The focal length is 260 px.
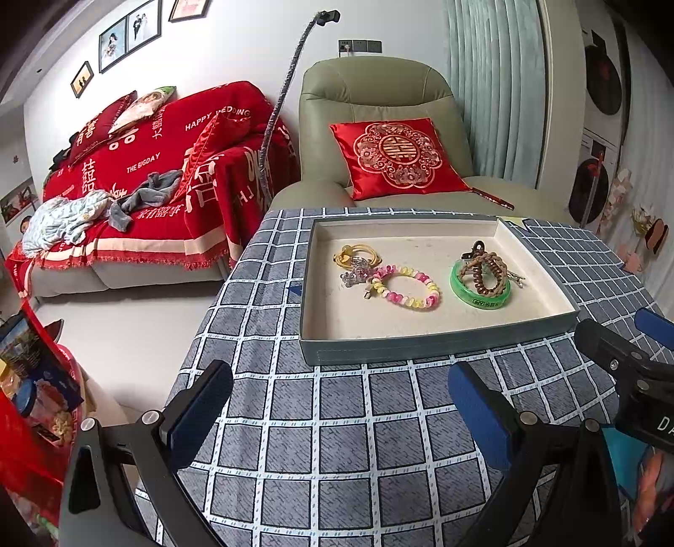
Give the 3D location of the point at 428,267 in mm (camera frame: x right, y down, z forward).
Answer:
(108, -24, 304)

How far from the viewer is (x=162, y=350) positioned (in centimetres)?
88.8

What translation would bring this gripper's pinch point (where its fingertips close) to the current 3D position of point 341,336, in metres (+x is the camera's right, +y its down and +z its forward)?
(0.001, 0.009, 0.102)

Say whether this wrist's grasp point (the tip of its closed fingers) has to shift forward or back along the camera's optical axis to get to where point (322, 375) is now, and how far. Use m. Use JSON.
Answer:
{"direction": "forward", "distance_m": 0.076}

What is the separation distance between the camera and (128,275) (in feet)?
3.060

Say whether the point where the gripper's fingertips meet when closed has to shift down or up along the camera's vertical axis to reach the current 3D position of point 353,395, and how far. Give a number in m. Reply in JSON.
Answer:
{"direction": "down", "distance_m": 0.049}

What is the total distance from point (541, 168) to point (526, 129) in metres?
0.185

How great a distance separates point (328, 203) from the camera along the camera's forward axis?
2.083 feet

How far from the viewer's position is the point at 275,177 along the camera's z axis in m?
1.140

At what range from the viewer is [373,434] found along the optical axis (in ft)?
0.539

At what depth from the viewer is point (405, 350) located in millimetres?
200

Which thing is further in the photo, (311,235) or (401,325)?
(311,235)

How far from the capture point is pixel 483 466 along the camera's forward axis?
132 mm

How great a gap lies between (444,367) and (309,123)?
3.500 ft

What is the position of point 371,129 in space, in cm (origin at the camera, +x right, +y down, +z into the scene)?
(11.6, -57.8, 81.8)

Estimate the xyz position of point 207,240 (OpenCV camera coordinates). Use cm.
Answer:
(-44.0, -15.6, 77.2)

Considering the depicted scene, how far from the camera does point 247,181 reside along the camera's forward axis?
2.451ft

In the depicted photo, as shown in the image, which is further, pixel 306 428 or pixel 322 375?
pixel 322 375

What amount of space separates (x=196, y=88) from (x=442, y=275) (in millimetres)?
1854

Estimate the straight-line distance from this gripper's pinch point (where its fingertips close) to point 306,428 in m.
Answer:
0.083

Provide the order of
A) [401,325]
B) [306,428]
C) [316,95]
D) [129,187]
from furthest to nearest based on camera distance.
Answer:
[129,187] → [316,95] → [401,325] → [306,428]

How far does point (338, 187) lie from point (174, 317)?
0.922 metres

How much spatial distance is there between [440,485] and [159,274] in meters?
1.199

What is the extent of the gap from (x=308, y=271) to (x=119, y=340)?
1.259 metres

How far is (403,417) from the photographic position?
17.2 cm

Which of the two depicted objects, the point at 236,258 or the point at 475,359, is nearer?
the point at 475,359

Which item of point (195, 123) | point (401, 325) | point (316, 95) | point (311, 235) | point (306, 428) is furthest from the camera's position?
point (195, 123)
